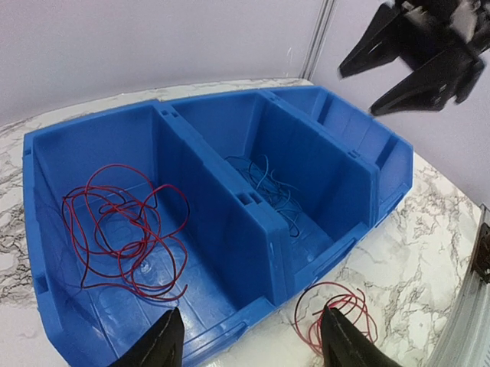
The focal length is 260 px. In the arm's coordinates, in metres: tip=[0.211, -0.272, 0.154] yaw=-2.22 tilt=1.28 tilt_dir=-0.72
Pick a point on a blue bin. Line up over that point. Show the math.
Blue bin: pixel (247, 267)
Going straight down, the gripper lands: below the image
Error right in the image ≈ 0.013 m
Error up in the image ≈ 0.070 m
Image right, in the arm's axes = (cos(yaw), sin(yaw)) = (cos(-2.22), sin(-2.22)) = (-0.605, -0.797)
Image up, in the arm's axes = (-sin(yaw), cos(yaw)) = (0.797, -0.605)
Move = error right × image right + error up × image up = 0.013 × (-0.605, -0.797) + 0.070 × (0.797, -0.605) = (0.048, -0.053) m
Target = tip + move = (0.211, -0.272) + (0.048, -0.053) = (0.259, -0.325) m
Distance to move = √(0.048² + (-0.053)²) = 0.072 m
Lined up before the move (within 0.02 m)? 0.072 ≥ 0.02, so no
